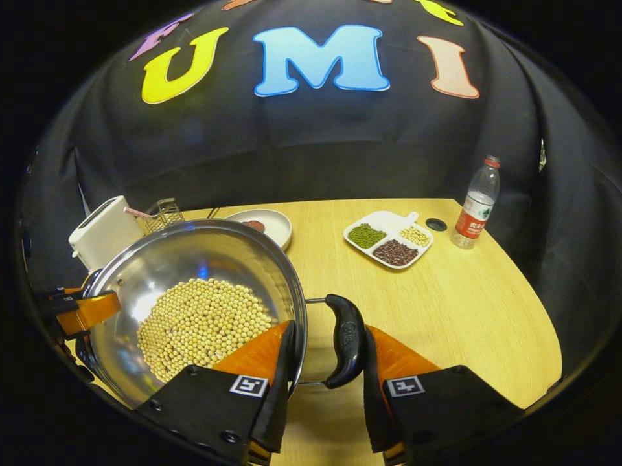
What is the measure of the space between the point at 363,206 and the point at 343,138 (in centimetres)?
21.8

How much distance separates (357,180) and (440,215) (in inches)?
10.12

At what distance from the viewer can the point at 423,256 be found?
0.355 metres

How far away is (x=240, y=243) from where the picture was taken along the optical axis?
8.20 inches

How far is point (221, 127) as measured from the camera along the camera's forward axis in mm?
479

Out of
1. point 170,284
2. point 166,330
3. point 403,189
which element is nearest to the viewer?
point 166,330

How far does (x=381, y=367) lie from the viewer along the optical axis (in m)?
0.075

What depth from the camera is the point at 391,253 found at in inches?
14.09

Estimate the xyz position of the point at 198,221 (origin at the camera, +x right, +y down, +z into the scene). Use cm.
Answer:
(-13.4, -1.6, 22.2)

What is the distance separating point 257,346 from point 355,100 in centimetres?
58.3

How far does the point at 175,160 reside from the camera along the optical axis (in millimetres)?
534

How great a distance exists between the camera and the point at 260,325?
0.176 metres

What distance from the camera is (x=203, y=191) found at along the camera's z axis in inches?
23.80

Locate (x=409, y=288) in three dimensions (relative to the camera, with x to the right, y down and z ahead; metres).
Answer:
(0.159, 0.102, 0.298)

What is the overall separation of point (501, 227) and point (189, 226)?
2.923 ft

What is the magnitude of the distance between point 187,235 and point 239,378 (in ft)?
0.694

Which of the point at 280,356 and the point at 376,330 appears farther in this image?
the point at 376,330

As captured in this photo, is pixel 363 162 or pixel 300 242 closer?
pixel 300 242

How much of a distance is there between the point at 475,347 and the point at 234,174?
712mm

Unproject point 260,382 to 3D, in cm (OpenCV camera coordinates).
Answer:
(-2.2, 6.8, 6.2)

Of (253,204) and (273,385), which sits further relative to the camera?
(253,204)

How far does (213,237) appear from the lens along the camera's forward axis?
22.0 centimetres

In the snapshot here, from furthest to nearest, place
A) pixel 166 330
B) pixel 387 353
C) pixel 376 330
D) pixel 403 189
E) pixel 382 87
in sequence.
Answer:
pixel 403 189 > pixel 382 87 > pixel 166 330 > pixel 376 330 > pixel 387 353
